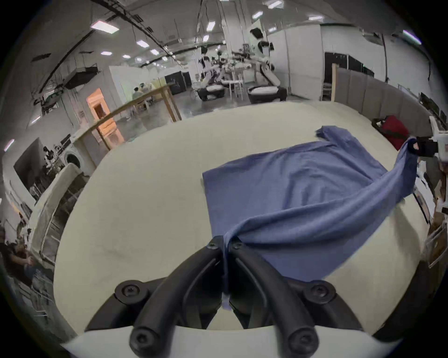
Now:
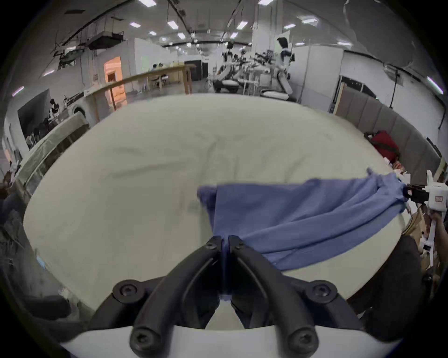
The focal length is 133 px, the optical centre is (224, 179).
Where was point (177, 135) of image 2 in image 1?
[162, 230]
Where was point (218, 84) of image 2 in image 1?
[204, 92]
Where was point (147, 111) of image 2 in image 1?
[128, 167]
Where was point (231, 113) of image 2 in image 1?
[220, 159]
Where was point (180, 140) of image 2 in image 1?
[167, 240]
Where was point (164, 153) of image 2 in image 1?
[155, 266]
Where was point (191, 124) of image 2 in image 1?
[175, 200]
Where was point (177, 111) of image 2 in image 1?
[158, 167]
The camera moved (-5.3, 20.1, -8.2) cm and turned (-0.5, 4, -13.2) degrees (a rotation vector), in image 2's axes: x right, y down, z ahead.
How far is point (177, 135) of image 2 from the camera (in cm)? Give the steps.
In image 1: (162, 230)
Lens distortion: too large to triangulate
Depth by eye ≈ 34.7 cm
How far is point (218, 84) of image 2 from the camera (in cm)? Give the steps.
In image 1: (204, 92)
Lens distortion: too large to triangulate
Depth by eye ≈ 294.6 cm
